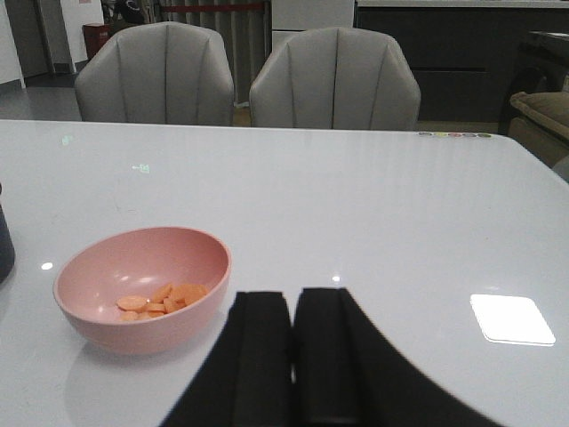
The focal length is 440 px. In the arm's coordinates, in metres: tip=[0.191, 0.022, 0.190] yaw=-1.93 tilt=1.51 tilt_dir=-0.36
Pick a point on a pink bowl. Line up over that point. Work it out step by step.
Pink bowl: pixel (131, 262)
Going straight down, the gripper lands at: (293, 323)
Gap right in the picture: about -0.148 m
Gap up in the picture: about 0.251 m
Picture right, in the arm's axes = (cos(yaw), sin(yaw)) = (cos(-1.93), sin(-1.93)) = (-0.352, -0.936)
Picture up, in the arm's axes = (-sin(yaw), cos(yaw)) = (0.936, -0.352)
Move = gap right * picture right + gap up * picture up = -0.148 * (-0.352, -0.936) + 0.251 * (0.936, -0.352) = (0.287, 0.050) m
Target = tip + move = (0.191, 0.022) + (0.287, 0.050) = (0.478, 0.072) m
Distance to move = sqrt(0.287^2 + 0.050^2) = 0.291 m
Lined up already (within 0.02 m)? 0.291 >= 0.02, so no
